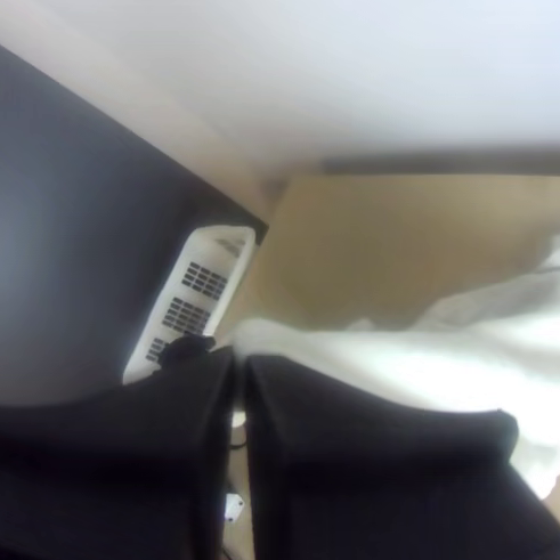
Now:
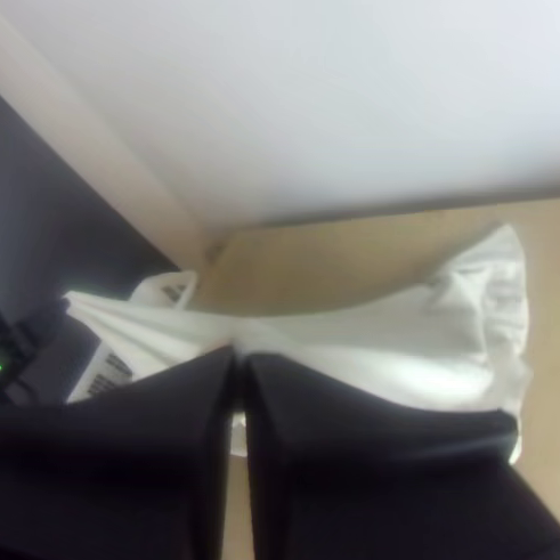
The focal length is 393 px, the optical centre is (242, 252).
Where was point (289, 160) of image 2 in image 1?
[357, 98]
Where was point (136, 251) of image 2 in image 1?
[190, 192]
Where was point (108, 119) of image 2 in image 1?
[137, 63]
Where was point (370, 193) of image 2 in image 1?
[456, 138]
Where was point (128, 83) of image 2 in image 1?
[151, 23]
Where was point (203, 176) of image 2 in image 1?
[255, 115]
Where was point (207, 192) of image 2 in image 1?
[261, 132]
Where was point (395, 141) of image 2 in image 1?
[491, 83]
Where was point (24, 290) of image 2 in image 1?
[74, 252]
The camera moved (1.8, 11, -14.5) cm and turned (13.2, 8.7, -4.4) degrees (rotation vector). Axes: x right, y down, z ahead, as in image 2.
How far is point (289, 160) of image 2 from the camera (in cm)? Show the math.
In image 1: (357, 98)
Lens distortion: too large to triangulate
Estimated depth ≈ 95.7 cm
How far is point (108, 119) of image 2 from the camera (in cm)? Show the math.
In image 1: (137, 63)
Lens distortion: too large to triangulate
Estimated depth ≈ 121.9 cm
